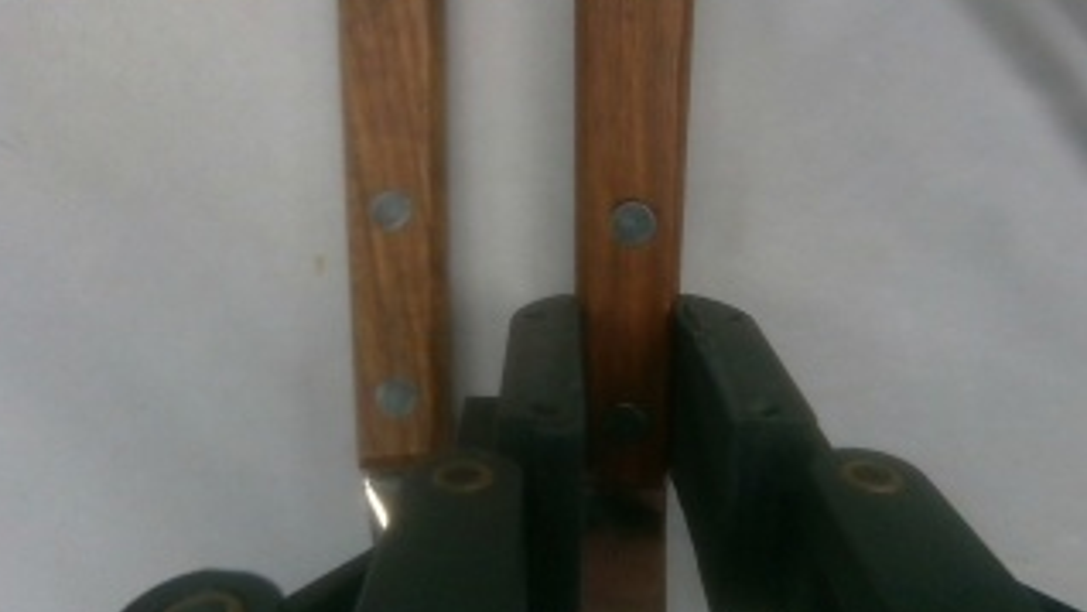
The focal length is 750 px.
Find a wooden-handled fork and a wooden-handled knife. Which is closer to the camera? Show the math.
Wooden-handled fork: at (391, 152), depth ~ 10.9 cm
Wooden-handled knife: at (630, 152), depth ~ 8.1 cm
Compare the depths: 8.1 < 10.9
Answer: wooden-handled knife
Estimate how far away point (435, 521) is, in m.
0.061
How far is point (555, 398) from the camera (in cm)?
7.3
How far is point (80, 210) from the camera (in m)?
0.121
